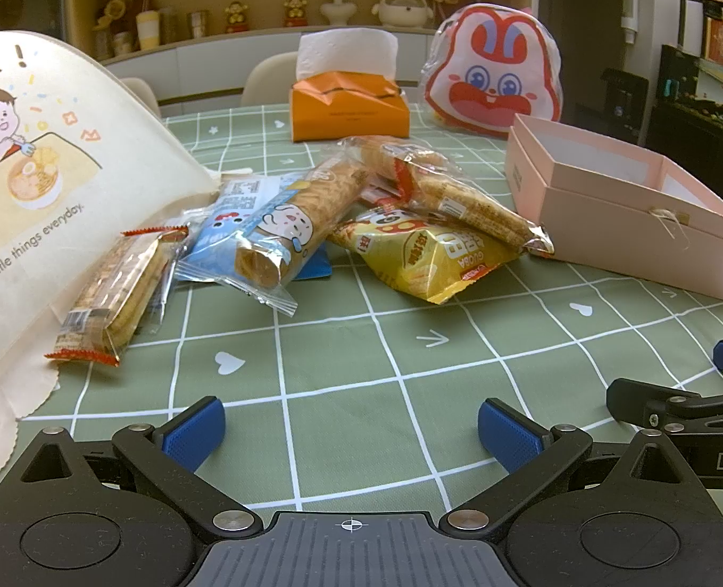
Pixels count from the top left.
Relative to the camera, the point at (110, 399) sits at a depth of 0.151 meters.
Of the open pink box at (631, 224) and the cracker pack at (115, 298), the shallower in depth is the cracker pack.
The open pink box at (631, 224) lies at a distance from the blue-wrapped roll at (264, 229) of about 0.234 meters.
